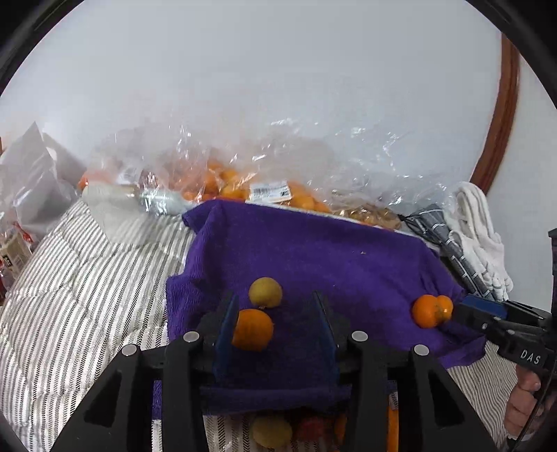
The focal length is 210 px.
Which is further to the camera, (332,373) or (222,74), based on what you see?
(222,74)

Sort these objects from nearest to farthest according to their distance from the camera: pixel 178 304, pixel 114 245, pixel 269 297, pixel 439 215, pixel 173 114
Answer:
pixel 178 304 → pixel 269 297 → pixel 114 245 → pixel 173 114 → pixel 439 215

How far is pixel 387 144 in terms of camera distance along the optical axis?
30.8 cm

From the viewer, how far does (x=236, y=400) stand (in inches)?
3.43

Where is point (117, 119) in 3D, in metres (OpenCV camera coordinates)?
(-0.292, -0.225, 0.267)

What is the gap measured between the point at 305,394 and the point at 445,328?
0.22m

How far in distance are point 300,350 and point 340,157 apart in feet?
1.02

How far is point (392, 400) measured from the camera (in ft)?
0.41

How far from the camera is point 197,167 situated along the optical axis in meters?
0.26

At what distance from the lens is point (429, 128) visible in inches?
13.54

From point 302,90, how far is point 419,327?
387 millimetres

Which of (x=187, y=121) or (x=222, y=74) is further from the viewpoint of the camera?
(x=187, y=121)

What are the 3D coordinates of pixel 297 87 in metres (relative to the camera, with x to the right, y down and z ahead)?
(0.037, -0.256, 0.291)

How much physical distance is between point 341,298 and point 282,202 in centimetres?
16.0

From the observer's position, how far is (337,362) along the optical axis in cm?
6.9

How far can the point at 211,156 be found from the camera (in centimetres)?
28.2

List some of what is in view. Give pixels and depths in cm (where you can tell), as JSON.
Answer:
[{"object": "striped bed cover", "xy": [87, 296]}, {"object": "smaller yellow-green round fruit", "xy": [265, 293], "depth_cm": 16.6}]

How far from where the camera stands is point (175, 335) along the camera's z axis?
10.8cm
